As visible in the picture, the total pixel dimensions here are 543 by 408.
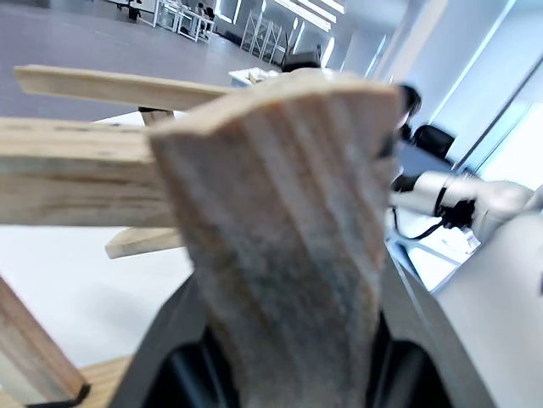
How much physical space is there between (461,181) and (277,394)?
425 millimetres

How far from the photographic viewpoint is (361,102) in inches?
1.82

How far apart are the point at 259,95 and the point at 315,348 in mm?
55

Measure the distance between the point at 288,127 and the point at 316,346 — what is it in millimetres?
49

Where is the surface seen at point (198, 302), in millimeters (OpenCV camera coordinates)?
(-20, 20, 62)

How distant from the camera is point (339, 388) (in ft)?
0.21

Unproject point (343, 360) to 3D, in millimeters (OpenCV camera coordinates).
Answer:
(15, 34, 61)

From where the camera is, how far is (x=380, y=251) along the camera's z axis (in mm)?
59

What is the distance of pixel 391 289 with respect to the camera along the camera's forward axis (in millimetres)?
62

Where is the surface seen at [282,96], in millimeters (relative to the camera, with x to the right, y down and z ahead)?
(0, -20, 43)

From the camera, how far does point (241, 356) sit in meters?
0.06

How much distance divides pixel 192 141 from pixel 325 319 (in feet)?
0.15

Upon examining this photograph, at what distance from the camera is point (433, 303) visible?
2.39 inches

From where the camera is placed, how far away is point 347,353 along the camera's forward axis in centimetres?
6.0

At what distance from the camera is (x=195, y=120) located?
0.144 feet

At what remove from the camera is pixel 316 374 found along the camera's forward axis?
63mm
